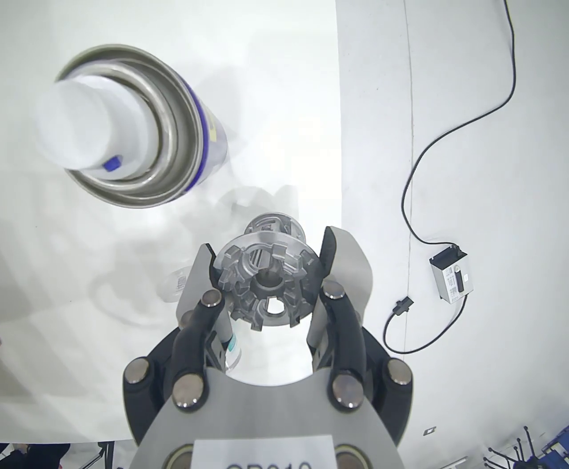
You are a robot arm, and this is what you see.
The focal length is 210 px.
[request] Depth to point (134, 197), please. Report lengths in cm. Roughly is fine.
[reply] Depth: 6 cm.
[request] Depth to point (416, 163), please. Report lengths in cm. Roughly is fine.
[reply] Depth: 75 cm.
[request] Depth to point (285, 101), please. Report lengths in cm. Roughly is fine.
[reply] Depth: 14 cm.
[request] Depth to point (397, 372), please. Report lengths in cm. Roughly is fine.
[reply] Depth: 7 cm.
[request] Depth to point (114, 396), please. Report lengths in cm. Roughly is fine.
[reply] Depth: 23 cm.
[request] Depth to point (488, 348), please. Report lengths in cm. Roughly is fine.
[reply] Depth: 121 cm.
